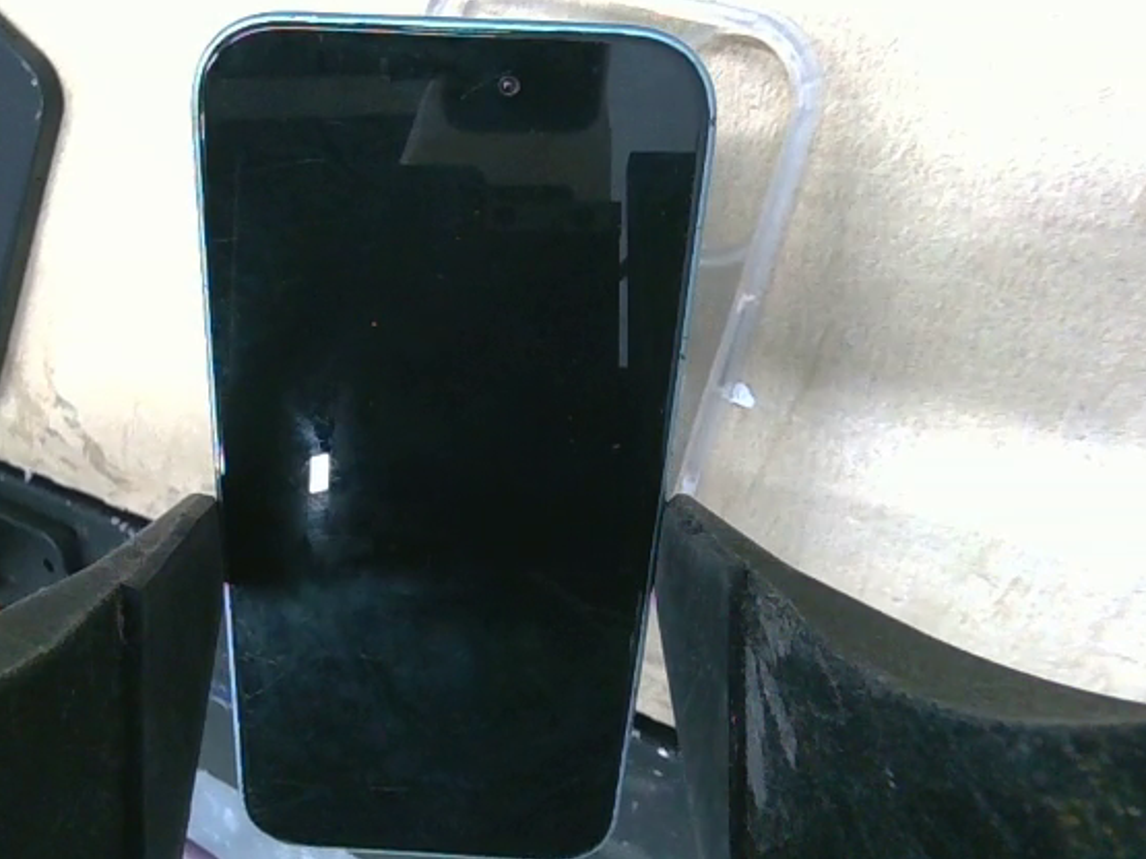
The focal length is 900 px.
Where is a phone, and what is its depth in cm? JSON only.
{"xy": [451, 162], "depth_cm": 12.0}
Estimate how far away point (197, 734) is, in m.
0.13
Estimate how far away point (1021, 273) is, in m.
0.15
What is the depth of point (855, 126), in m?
0.15
